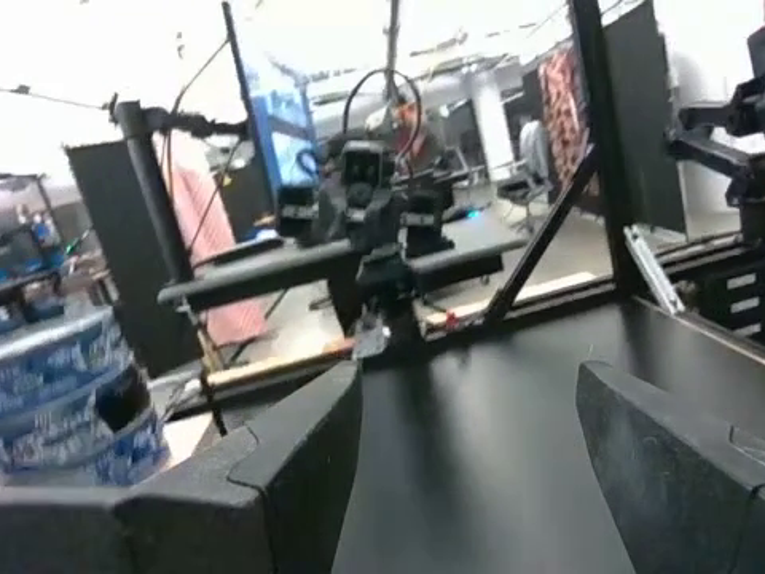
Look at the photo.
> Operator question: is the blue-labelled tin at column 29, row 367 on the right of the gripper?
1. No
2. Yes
1
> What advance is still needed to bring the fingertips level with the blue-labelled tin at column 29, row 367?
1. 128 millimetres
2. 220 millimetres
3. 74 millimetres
1
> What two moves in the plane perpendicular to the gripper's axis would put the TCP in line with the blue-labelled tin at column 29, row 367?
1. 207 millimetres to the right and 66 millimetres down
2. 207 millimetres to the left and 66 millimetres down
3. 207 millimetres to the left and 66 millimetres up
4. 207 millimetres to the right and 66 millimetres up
2
